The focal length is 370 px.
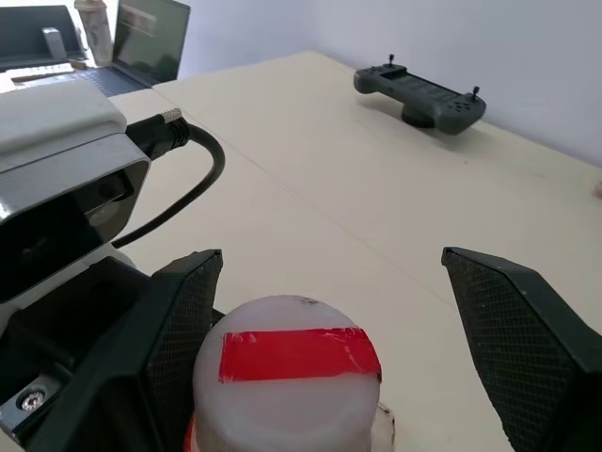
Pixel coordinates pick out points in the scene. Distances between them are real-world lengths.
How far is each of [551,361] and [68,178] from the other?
0.106 m

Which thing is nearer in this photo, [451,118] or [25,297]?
[25,297]

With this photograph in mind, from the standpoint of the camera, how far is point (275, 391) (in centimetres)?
6.9

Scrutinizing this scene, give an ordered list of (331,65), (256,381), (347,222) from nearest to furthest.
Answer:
(256,381) < (347,222) < (331,65)

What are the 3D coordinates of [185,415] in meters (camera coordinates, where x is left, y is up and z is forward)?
(0.023, -0.038, 0.074)

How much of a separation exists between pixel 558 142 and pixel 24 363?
2.177 ft

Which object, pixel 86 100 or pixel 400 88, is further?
pixel 400 88

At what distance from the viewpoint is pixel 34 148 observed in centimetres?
8.6

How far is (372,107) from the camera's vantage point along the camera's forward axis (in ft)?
2.048

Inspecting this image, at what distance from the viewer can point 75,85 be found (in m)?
0.100

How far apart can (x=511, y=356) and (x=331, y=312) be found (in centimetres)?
3.6

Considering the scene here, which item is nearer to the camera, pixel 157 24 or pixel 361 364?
pixel 361 364

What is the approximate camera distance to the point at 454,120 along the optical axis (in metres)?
0.496

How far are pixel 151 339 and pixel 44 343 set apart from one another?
71 mm

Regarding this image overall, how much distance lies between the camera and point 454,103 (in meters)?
0.516

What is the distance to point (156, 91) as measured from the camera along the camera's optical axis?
2.103 feet

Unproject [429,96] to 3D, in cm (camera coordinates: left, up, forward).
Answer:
(-19.1, 19.0, 53.9)

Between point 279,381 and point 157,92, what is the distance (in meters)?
0.669

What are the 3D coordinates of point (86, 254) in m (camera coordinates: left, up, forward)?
(0.070, -0.009, 0.121)

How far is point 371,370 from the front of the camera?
7.3 centimetres

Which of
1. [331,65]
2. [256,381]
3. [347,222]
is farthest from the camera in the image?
[331,65]

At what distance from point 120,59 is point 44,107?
1.126 m

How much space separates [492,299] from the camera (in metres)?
0.078
